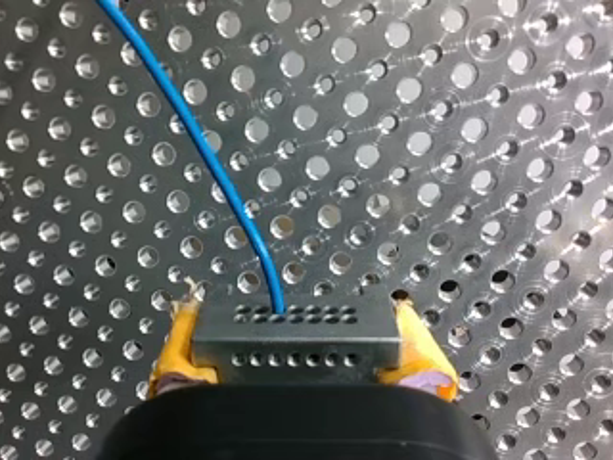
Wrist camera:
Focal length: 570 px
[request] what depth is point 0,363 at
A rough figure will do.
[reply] About 26 cm
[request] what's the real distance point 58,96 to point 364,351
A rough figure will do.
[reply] About 18 cm
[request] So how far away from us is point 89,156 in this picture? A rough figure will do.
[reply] About 24 cm
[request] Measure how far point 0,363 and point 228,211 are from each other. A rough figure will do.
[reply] About 13 cm
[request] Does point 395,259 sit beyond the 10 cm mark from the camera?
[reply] Yes
